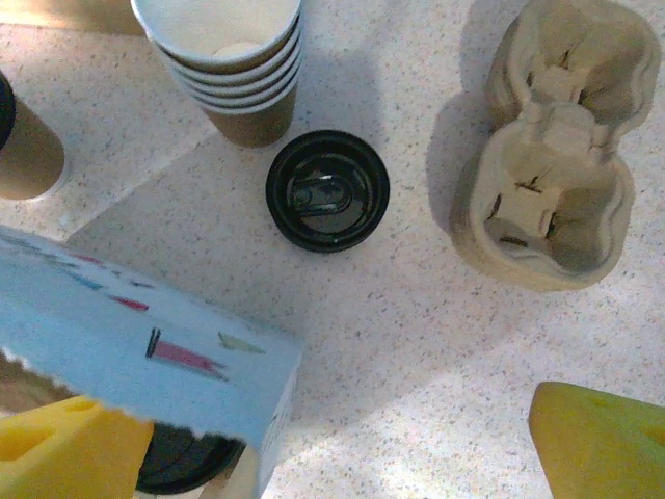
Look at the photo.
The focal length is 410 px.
Prompt: To put the black lid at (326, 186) on the opposite side of the cup in the camera's view, should it be moved left or right?
Response: Left.

Prompt: In the camera image, which way does the gripper travel when it goes straight from the black lid over to the cup: left or right?
Response: Left.

